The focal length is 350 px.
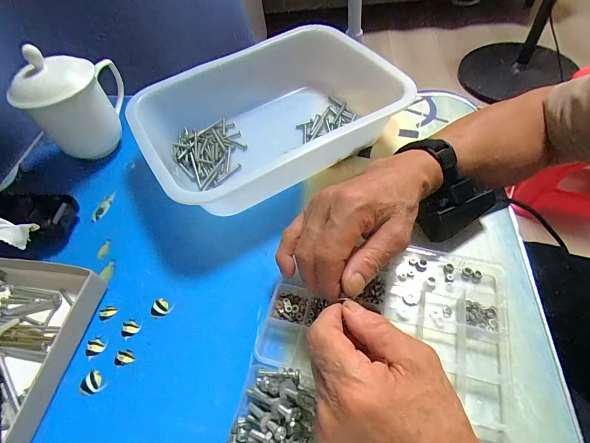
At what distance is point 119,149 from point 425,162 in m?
0.381

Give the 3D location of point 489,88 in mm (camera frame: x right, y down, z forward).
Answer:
(701, -477, 1245)

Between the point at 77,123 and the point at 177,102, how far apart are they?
0.387 ft

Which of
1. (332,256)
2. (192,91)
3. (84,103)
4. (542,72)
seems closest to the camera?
(332,256)

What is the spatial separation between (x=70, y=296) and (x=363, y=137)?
340 mm

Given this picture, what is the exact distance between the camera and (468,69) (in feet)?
4.270

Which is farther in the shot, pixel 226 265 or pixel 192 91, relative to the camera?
pixel 192 91

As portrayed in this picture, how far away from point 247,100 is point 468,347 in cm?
40.5

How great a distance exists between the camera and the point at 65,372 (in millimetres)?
296

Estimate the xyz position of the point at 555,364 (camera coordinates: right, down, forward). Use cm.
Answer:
(20.2, 11.1, 26.9)

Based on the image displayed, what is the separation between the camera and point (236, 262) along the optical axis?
34.8 cm

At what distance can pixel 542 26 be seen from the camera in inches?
44.56

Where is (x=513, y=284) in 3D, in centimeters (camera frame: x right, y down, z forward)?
(19.3, 5.5, 30.6)

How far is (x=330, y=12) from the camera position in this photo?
5.281 ft

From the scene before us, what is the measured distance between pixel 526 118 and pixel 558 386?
241 millimetres

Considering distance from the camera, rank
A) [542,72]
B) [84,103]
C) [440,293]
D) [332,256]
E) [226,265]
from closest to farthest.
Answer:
[332,256], [440,293], [226,265], [84,103], [542,72]

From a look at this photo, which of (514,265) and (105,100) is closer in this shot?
(514,265)

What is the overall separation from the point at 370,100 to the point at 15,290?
0.461 meters

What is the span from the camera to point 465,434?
18.5cm

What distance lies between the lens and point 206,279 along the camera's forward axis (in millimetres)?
338

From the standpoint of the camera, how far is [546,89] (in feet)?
1.142

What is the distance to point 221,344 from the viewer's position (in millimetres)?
302

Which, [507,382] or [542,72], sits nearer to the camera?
[507,382]
